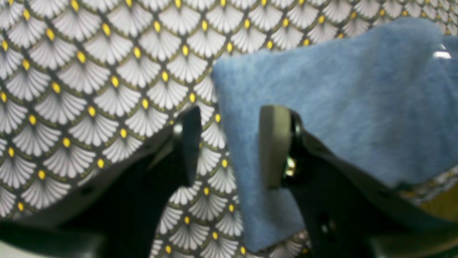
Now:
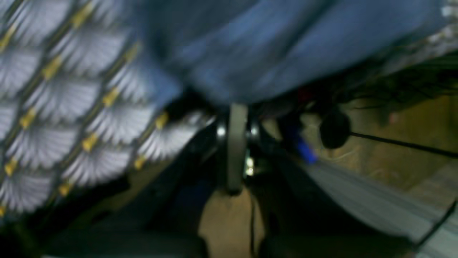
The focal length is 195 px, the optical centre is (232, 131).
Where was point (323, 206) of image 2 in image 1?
on the gripper
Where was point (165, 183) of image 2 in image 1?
on the gripper
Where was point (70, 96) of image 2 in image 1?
[190, 242]
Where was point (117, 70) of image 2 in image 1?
[218, 224]
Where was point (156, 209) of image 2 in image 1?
on the gripper
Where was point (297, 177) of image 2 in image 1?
on the gripper
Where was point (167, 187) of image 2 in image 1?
on the gripper
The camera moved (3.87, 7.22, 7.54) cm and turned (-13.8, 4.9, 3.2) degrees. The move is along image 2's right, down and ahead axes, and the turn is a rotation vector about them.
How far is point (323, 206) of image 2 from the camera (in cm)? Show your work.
Same point in image 1: it moves with the camera, so can't triangulate
Depth ≈ 5.9 cm
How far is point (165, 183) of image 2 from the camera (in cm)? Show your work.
Same point in image 1: it moves with the camera, so can't triangulate
Depth ≈ 6.6 cm
